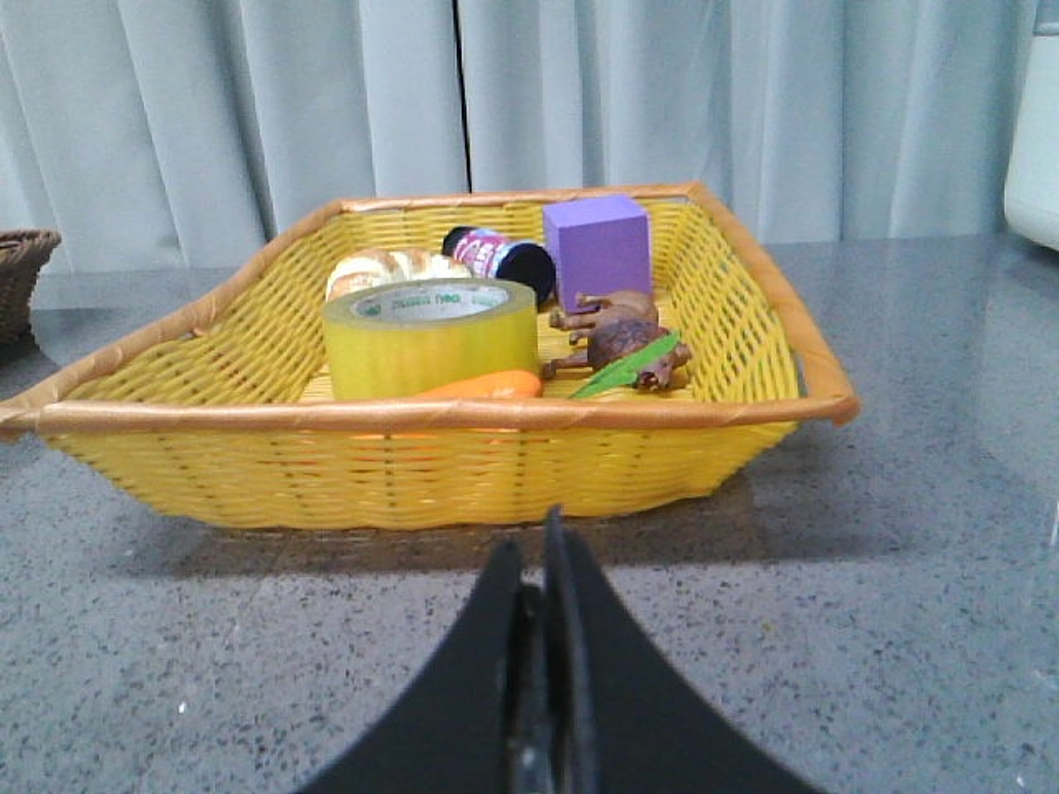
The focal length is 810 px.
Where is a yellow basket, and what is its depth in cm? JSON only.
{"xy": [207, 412], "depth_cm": 27.9}
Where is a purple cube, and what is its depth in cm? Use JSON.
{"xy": [598, 239], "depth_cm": 52.0}
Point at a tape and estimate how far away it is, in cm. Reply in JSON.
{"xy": [399, 339], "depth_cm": 37.2}
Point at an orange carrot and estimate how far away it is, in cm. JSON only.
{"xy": [513, 384], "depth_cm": 32.3}
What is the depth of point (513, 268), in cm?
53.1
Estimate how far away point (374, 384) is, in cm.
38.3
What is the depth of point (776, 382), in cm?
30.8
